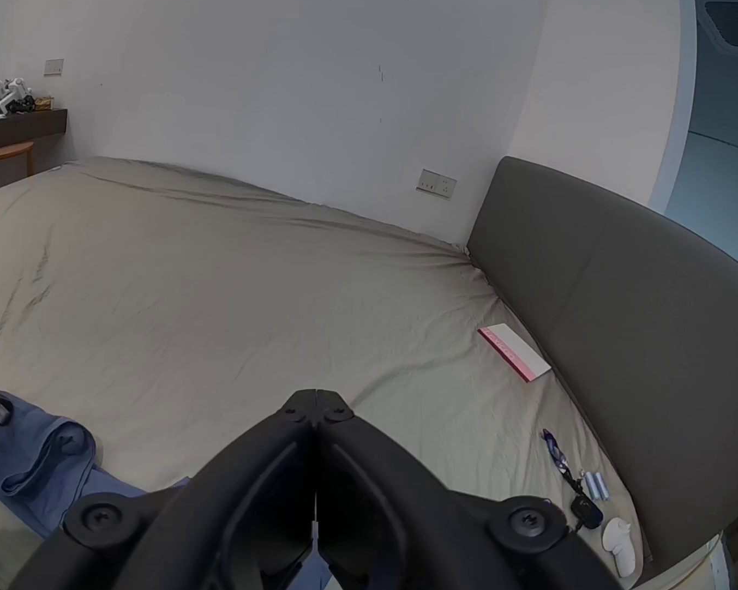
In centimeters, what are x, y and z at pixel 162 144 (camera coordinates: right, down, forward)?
(-95.7, -70.3, 111.0)

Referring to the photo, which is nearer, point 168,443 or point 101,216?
point 168,443

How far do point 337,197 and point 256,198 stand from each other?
0.38m

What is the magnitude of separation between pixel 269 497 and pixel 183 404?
406 mm

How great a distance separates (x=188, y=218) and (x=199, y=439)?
742mm

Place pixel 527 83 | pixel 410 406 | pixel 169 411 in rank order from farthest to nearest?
pixel 527 83 > pixel 410 406 > pixel 169 411

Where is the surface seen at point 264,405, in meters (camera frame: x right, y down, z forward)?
(-0.153, 0.171, 0.435)

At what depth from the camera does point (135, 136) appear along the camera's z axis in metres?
1.06

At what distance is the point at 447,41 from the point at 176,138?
1316mm

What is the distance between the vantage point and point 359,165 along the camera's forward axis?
128.7 cm

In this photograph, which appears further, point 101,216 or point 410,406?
point 101,216

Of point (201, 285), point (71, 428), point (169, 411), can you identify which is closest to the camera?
point (71, 428)

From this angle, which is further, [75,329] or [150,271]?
[150,271]

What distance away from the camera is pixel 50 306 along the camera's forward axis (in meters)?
0.36

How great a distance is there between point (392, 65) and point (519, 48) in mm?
646

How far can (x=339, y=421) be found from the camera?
0.292ft

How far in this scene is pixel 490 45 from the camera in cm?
103.0

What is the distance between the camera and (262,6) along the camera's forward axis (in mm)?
852

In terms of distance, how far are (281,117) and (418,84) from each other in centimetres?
61.3

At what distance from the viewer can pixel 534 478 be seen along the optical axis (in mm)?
460

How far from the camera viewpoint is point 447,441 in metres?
0.49

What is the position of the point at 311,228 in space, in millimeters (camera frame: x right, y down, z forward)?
(-203, -237, 1076)

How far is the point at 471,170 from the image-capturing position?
1336mm
